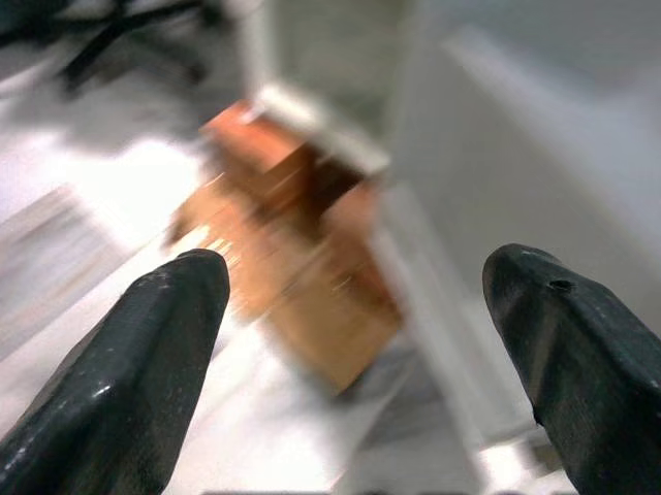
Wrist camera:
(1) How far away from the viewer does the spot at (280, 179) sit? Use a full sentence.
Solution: Seen from the camera, the spot at (280, 179) lies at a depth of 0.862 m.
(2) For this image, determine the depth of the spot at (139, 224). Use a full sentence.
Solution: The depth of the spot at (139, 224) is 0.959 m.
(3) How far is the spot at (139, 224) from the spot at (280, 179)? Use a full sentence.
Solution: Going straight from the spot at (139, 224) to the spot at (280, 179) covers 0.358 m.
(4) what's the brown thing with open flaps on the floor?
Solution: Looks like an open cardboard box
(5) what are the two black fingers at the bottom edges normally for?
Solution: Gripping and picking up objects
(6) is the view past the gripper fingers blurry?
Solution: Yes, everything beyond the fingers is out of focus.
